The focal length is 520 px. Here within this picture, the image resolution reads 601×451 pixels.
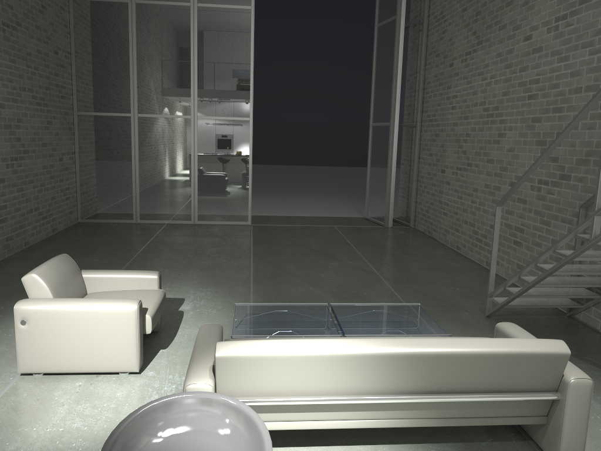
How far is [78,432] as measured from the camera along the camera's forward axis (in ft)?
9.79

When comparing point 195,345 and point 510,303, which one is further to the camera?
point 510,303

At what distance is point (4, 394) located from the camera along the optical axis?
3.39 metres

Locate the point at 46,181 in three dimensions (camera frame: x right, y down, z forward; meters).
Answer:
(-4.03, -0.69, 8.25)

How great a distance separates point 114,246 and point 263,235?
249 centimetres

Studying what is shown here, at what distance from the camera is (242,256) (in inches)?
292

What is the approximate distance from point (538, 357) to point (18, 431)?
2.88m

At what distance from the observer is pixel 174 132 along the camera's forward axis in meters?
9.66

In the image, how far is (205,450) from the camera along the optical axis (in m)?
1.49

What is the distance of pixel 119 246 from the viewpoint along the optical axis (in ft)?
25.8

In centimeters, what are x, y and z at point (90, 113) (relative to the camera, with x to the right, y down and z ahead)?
(-382, -205, 947)

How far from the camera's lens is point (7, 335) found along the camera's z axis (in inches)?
171

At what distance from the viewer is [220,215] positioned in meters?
10.0

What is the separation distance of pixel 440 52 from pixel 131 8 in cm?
551

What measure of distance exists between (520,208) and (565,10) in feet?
7.31

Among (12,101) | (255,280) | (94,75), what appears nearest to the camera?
(255,280)

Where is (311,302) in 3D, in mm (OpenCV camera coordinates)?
(120, 806, 5479)

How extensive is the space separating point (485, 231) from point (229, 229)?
4.47m

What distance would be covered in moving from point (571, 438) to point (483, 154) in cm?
524

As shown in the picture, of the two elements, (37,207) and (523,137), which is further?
(37,207)

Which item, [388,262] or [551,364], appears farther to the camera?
[388,262]

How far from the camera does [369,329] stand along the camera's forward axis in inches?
159

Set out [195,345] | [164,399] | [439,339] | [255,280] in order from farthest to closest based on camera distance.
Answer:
1. [255,280]
2. [195,345]
3. [439,339]
4. [164,399]
